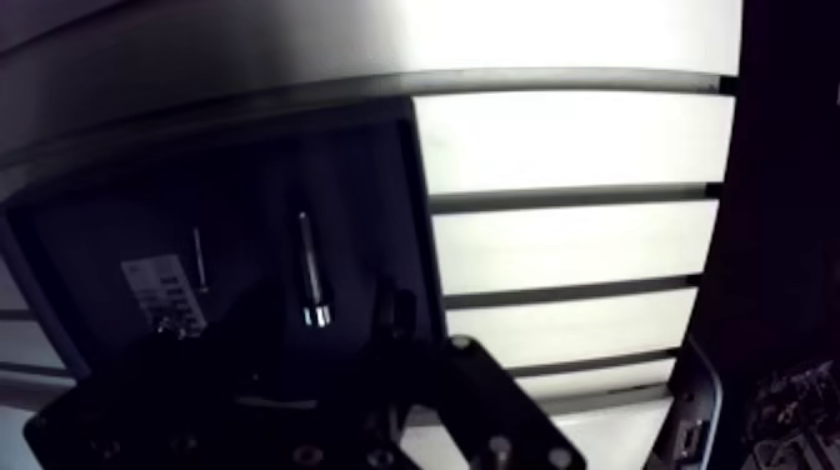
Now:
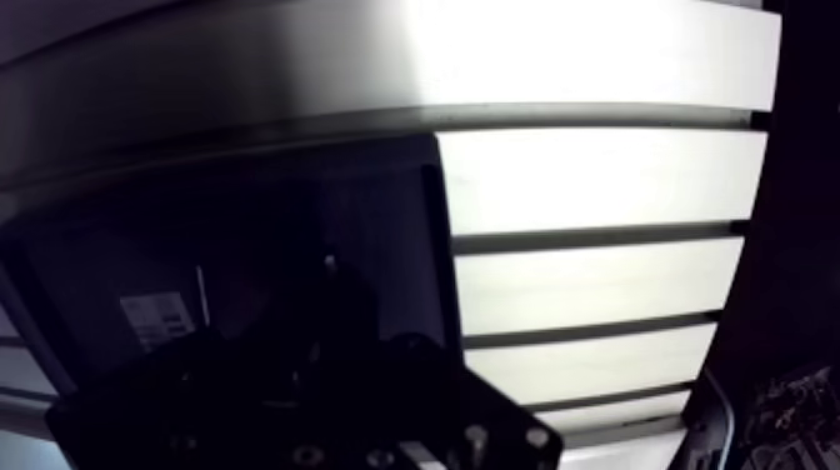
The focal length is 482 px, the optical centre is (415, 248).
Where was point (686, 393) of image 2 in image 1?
[671, 361]
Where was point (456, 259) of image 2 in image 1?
[434, 218]
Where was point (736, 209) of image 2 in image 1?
[709, 171]
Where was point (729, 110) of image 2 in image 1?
[697, 76]
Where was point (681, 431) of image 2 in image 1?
[668, 400]
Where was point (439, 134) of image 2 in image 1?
[416, 98]
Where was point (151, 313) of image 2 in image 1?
[151, 276]
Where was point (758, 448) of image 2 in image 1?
[760, 442]
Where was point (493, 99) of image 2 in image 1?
[467, 65]
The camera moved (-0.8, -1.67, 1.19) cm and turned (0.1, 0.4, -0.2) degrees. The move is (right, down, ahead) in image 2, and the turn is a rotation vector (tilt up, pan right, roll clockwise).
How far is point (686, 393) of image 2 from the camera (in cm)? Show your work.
In image 1: (671, 361)
Lens distortion: too large to triangulate
Estimated depth ≈ 23.2 cm
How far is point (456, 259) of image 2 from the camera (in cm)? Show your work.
In image 1: (434, 218)
Lens distortion: small
Without the rotation = (434, 218) rotated by (-0.1, -0.4, 0.2) degrees = (431, 219)
Disparity in y = 219 − 259 = -40 px
Pixels from centre = 219 − 248 = -29 px
Depth = (focal length × move down − pixels from centre × move ahead) ÷ disparity = (482 × (-1.67) − (-29) × 1.19) ÷ (-40) = (-804.94 − (-34.51)) ÷ (-40) = -770.43 ÷ (-40) = 19.3 cm
